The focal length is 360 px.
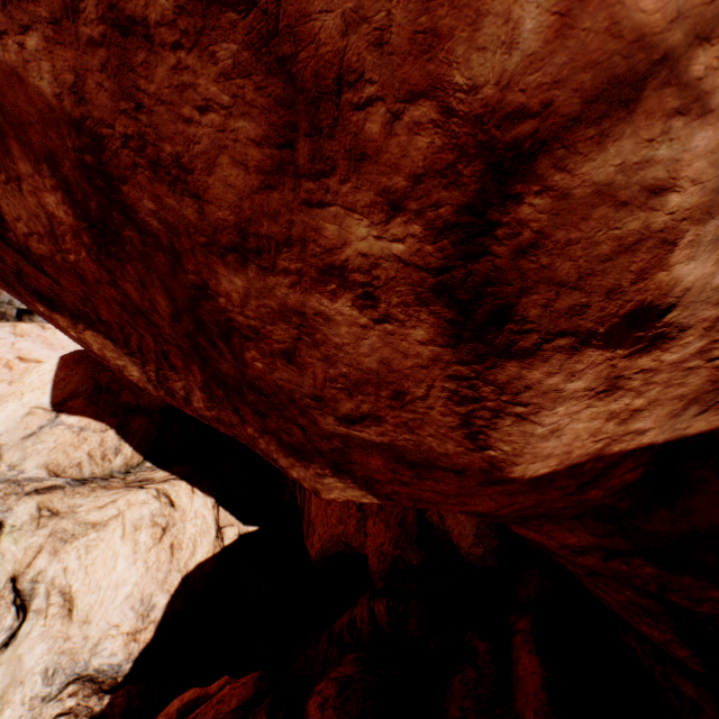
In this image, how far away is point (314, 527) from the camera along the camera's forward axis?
1040 centimetres

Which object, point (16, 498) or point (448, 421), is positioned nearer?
point (448, 421)

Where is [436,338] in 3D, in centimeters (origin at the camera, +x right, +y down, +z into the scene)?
(30, -8, 139)

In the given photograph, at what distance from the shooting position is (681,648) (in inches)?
119

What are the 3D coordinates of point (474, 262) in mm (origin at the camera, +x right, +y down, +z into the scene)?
(368, -310, 1147)

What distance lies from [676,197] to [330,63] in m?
0.92

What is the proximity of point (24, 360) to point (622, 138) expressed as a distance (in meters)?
17.1

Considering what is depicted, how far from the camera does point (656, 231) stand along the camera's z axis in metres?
0.95

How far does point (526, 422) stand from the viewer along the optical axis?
155 cm

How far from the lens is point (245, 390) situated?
256 centimetres

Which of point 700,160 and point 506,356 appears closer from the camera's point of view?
point 700,160

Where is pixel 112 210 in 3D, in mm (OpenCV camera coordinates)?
(-1099, -663, 1602)

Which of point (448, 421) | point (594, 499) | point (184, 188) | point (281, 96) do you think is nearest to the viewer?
point (281, 96)

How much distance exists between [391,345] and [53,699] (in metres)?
9.77

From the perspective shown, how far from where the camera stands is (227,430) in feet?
11.4

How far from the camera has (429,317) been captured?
1333 millimetres

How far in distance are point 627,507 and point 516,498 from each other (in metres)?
0.69

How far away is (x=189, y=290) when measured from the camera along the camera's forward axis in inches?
70.5

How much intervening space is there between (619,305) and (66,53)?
1.93 metres

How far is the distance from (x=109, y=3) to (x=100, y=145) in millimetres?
465

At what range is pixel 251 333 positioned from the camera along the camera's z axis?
5.89 ft

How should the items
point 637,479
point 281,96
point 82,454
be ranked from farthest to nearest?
1. point 82,454
2. point 637,479
3. point 281,96

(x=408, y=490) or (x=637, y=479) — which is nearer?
(x=637, y=479)
